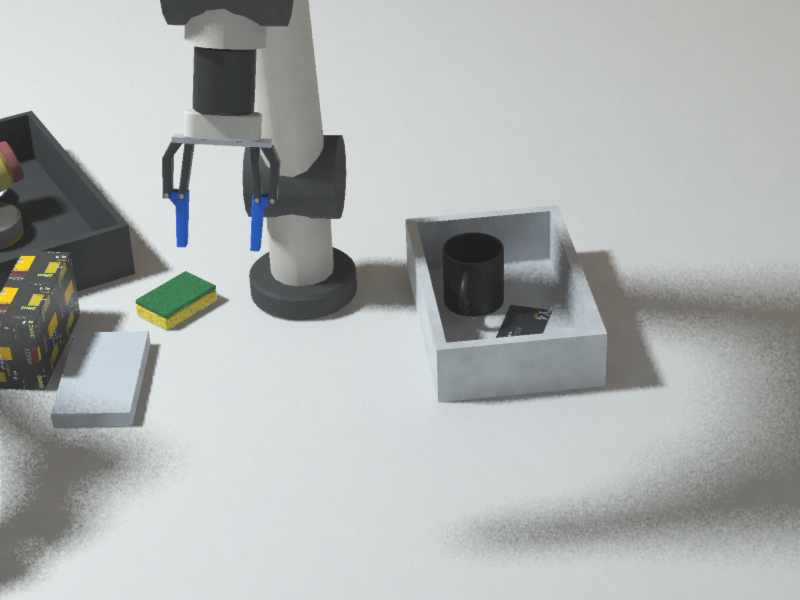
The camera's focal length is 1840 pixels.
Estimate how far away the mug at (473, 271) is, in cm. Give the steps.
Physical size ≈ 10.9 cm
Opposite edges: (473, 232), (473, 316)
Size in pixels = 316 - 232 = 84 px
Distance = focal length × physical size / size in pixels = 1840 × 10.9 / 84 = 238.8 cm
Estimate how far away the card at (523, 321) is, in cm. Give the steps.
Physical size ≈ 5.5 cm
Opposite edges: (503, 321), (547, 321)
Size in pixels = 547 - 503 = 44 px
Distance = focal length × physical size / size in pixels = 1840 × 5.5 / 44 = 230.0 cm
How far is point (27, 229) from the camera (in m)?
2.521
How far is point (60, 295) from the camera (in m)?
2.256
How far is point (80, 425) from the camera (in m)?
2.143
